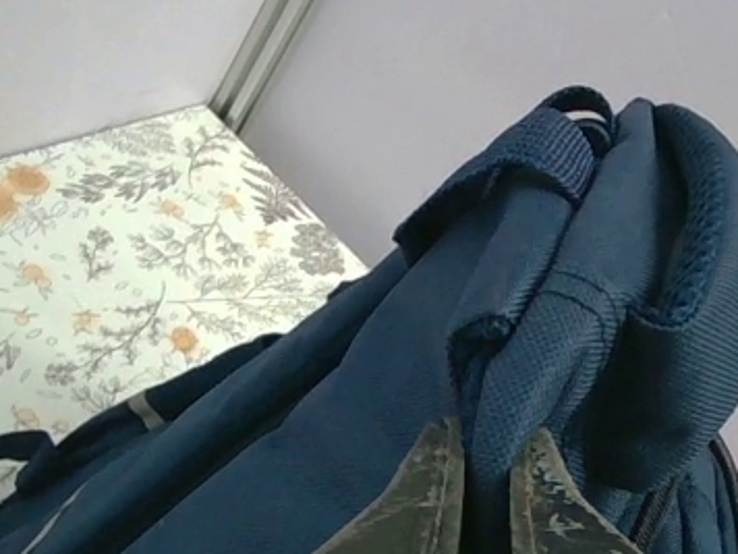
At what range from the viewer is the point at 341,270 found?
0.801 metres

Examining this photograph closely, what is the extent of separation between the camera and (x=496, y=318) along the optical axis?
0.443ft

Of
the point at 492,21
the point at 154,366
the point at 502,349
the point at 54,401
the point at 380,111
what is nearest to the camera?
the point at 502,349

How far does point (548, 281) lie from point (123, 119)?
69.2cm

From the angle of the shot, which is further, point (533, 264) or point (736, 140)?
point (736, 140)

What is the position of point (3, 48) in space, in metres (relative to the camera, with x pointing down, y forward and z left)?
(-0.144, 0.614, 0.229)

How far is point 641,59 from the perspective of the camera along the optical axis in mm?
663

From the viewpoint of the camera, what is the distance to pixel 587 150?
0.164 metres

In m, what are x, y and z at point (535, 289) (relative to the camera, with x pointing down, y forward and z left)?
(0.002, 0.141, -0.027)

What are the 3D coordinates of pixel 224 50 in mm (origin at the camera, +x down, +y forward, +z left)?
(-196, 816, 121)

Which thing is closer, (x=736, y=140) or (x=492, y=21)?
(x=736, y=140)

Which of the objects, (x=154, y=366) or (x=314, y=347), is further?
(x=154, y=366)

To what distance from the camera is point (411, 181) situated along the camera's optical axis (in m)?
0.810

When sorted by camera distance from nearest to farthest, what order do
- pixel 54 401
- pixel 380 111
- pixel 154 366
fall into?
pixel 54 401 < pixel 154 366 < pixel 380 111

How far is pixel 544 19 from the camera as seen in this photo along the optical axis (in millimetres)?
694

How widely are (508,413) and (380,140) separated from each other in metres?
0.700

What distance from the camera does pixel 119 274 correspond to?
2.219ft

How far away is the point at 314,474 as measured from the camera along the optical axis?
157 millimetres

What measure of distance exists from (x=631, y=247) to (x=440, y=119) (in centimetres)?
63.8

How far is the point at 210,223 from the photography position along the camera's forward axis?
760 mm

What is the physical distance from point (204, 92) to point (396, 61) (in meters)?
0.187

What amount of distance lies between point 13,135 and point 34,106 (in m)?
0.027

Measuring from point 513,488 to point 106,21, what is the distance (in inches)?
24.61
